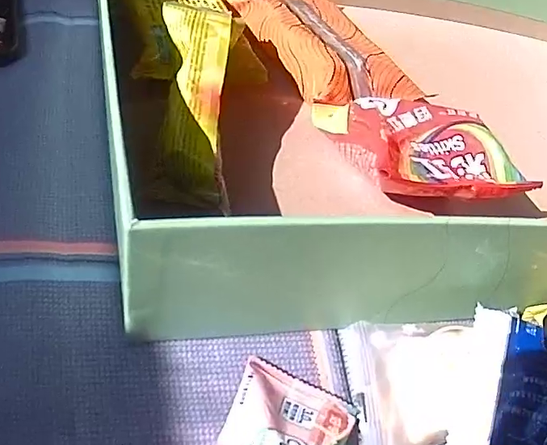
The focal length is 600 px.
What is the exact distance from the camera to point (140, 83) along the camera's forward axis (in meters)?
0.27

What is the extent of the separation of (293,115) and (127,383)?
0.16 m

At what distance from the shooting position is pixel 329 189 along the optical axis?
10.05 inches

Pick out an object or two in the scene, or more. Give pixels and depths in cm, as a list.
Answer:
- pale green box (313, 280): 18.2 cm
- yellow packet (192, 78): 23.0 cm
- orange packet (346, 45): 29.4 cm

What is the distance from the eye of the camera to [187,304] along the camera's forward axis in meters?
0.18

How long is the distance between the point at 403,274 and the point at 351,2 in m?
0.25

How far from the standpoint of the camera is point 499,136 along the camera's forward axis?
1.043 feet

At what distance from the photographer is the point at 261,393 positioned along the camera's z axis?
18.1cm

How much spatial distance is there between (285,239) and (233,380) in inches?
2.20

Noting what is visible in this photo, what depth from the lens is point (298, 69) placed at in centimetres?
29.0

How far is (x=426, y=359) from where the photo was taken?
19.8cm

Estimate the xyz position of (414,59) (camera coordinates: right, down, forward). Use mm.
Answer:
(88, -100, 350)

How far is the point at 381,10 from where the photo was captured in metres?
0.38

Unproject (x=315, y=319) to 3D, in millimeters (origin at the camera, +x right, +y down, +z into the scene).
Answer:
(14, 32, 202)

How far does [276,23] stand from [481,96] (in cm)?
12.9

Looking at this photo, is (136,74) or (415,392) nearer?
(415,392)

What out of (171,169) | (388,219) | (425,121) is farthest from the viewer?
(425,121)
